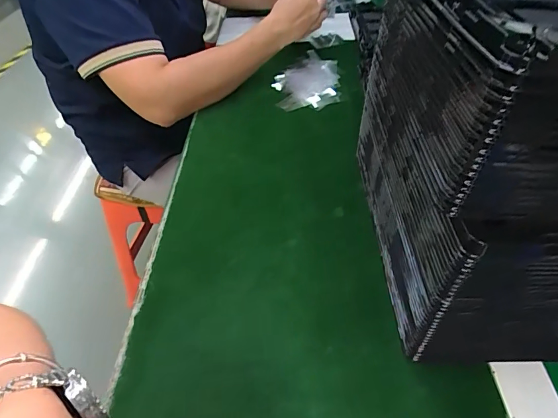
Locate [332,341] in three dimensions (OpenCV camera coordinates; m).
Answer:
(0.045, 0.112, 0.328)

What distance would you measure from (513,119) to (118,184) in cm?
80.4

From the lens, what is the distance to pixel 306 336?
13.11 inches

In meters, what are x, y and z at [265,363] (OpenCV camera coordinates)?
(-0.011, 0.126, 0.318)

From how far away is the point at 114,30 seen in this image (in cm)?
53.9

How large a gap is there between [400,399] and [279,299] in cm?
12.7

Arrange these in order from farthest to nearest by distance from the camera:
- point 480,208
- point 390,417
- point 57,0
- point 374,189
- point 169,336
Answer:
point 57,0 → point 374,189 → point 169,336 → point 390,417 → point 480,208

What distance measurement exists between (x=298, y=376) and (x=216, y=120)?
39.0cm

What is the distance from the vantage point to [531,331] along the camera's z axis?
0.946ft

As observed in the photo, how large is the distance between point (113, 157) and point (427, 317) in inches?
27.80

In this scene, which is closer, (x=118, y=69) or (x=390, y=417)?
(x=390, y=417)

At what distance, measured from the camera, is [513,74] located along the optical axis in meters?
0.167

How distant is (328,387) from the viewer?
0.301 meters

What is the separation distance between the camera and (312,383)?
30.4cm

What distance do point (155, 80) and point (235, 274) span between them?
0.337m

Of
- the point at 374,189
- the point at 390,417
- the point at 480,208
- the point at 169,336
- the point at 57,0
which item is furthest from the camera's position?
the point at 57,0

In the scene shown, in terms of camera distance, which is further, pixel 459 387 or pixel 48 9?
pixel 48 9

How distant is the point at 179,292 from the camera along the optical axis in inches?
14.84

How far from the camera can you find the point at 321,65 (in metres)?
0.688

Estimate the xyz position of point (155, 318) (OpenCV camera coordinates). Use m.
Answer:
(-0.112, 0.100, 0.355)

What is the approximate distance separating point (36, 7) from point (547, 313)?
2.370ft

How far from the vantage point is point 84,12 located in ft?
1.790

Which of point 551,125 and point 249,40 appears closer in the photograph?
point 551,125
